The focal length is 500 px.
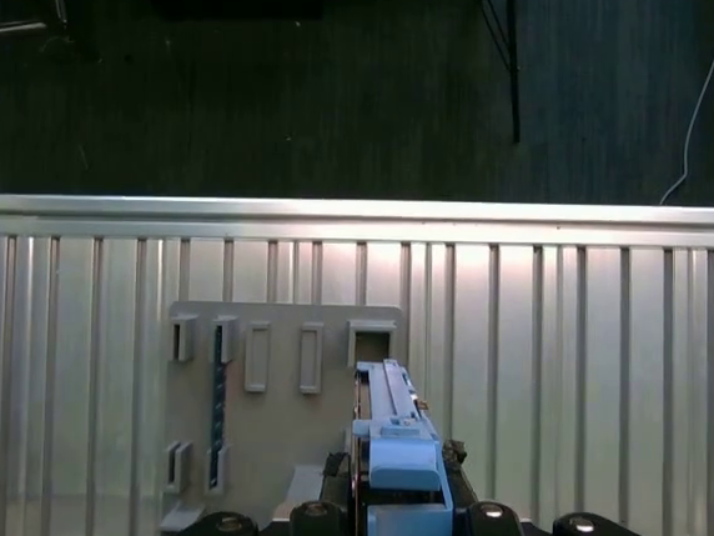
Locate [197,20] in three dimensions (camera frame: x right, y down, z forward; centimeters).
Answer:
(-40.9, -63.4, 126.2)

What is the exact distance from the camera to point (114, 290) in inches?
17.37

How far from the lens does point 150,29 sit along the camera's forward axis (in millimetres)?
1265

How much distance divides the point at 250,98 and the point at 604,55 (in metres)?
0.911

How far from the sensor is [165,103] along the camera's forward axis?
126.1 cm

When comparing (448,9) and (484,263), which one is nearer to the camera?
(484,263)

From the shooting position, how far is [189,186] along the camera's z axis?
4.114 feet

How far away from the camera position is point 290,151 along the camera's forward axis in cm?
125.0

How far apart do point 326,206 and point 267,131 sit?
2.906 feet

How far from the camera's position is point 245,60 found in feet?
4.125

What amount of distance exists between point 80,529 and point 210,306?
231 millimetres

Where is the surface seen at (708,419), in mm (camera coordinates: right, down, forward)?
(316, 136, 436)

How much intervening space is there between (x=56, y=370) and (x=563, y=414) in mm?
455

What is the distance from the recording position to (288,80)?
125.4 cm

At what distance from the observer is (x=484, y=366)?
439 mm

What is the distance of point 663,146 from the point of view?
1235 mm

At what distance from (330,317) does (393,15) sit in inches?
42.39

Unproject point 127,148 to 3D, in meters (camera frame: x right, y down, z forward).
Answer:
(-0.586, -0.306, 1.261)

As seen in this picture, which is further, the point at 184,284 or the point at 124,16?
the point at 124,16

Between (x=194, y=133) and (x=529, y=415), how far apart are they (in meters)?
1.105
